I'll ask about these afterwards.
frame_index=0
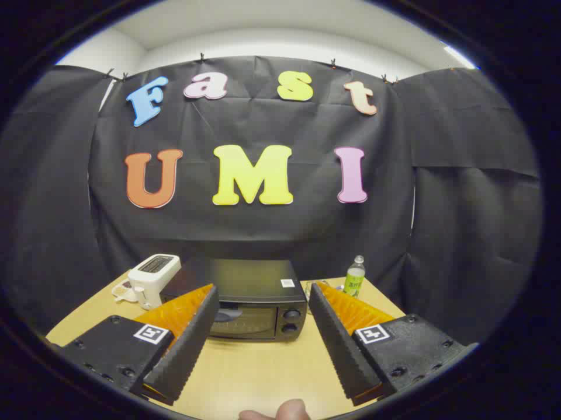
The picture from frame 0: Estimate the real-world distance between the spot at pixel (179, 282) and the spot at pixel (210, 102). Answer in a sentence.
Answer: I get 89.8 centimetres.
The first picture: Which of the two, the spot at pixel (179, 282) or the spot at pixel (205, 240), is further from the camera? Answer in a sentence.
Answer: The spot at pixel (205, 240) lies farther out.
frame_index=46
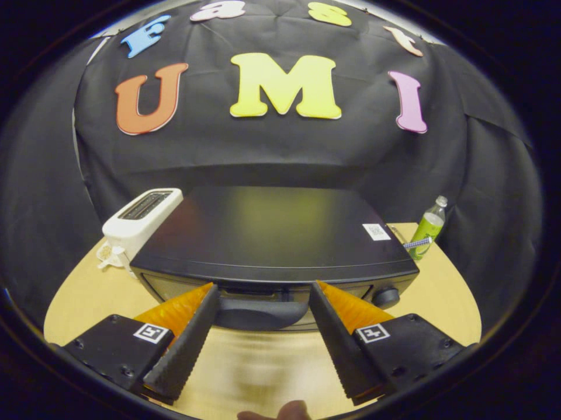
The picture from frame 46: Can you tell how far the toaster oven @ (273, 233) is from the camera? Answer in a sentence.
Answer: I'd estimate 19.7 centimetres.
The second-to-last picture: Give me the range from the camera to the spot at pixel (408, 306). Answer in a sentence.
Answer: I'd estimate 77.6 centimetres.
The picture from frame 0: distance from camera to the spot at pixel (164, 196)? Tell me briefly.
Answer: Somewhere near 69.3 centimetres.
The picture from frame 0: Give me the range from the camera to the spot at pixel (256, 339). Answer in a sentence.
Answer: It's about 33.9 centimetres away.
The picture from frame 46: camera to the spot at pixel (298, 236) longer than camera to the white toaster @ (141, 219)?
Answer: No.
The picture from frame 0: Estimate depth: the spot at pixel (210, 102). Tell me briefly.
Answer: Roughly 73.6 centimetres from the viewpoint.
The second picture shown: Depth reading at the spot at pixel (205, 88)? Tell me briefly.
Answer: Around 42.3 centimetres.
